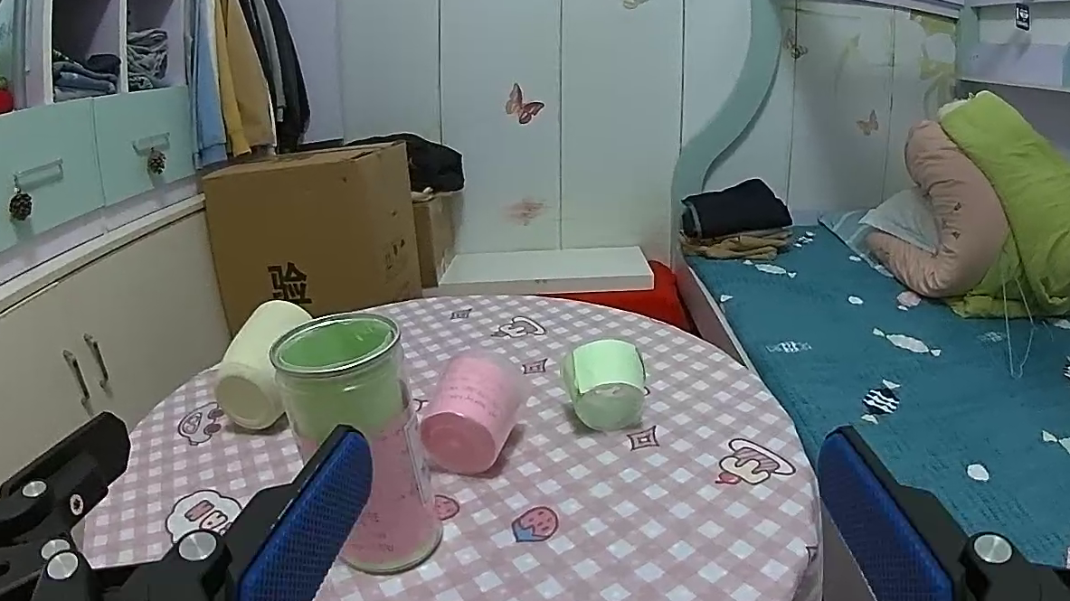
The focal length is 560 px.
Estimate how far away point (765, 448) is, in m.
0.368
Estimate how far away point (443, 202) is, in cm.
166.5
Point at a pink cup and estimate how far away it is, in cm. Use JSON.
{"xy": [467, 419], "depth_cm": 33.5}
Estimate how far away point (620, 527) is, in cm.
30.5
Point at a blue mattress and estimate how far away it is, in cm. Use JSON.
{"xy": [954, 436], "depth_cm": 75.9}
